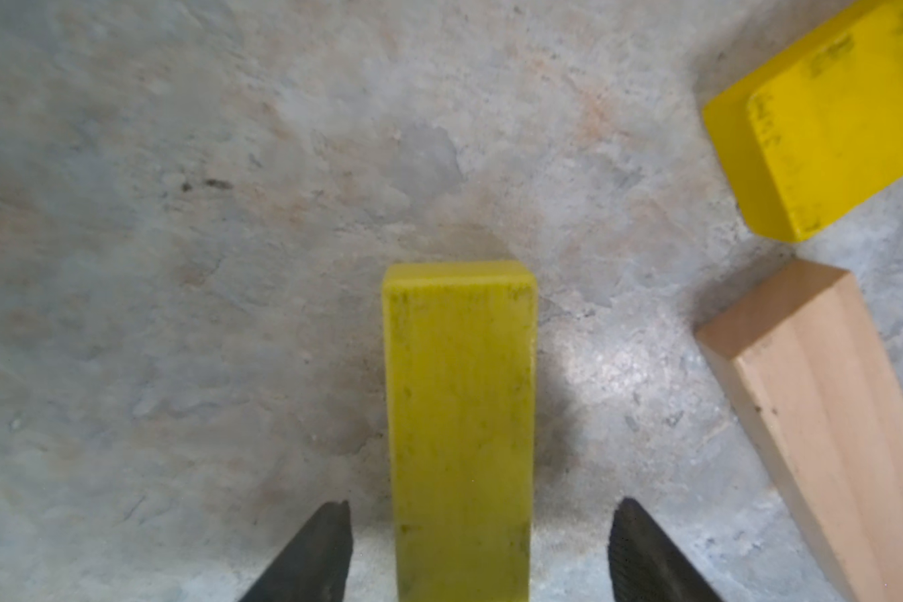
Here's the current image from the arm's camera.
Determine whether the gripper is lined up with the tan block at 830,437 to a tolerance of 0.04 metres. (Y/N)
Answer:
N
